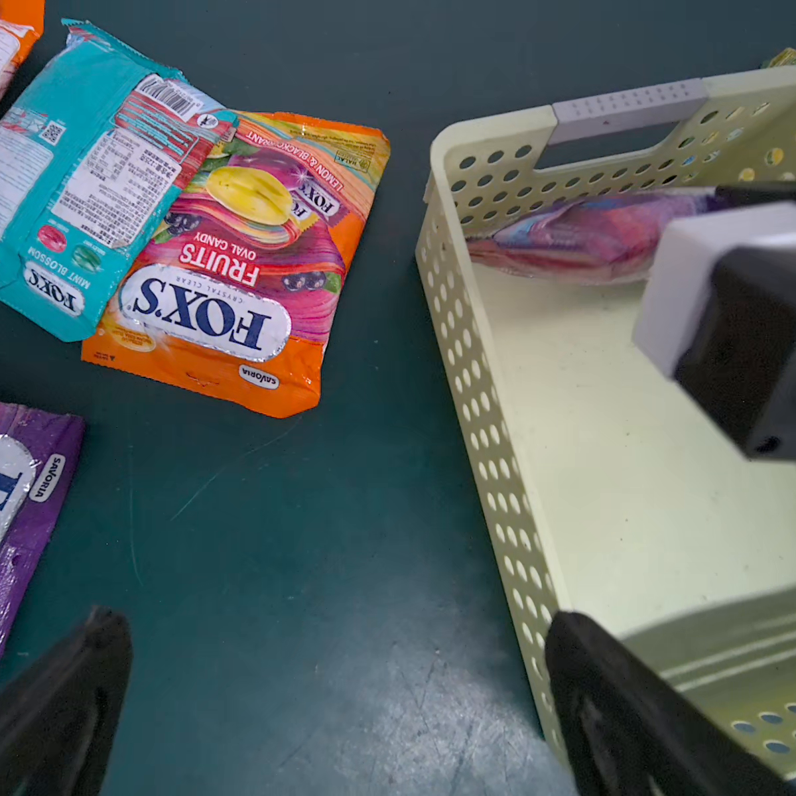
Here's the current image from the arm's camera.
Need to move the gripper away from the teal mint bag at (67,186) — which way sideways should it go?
right
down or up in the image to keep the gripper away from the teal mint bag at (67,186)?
down
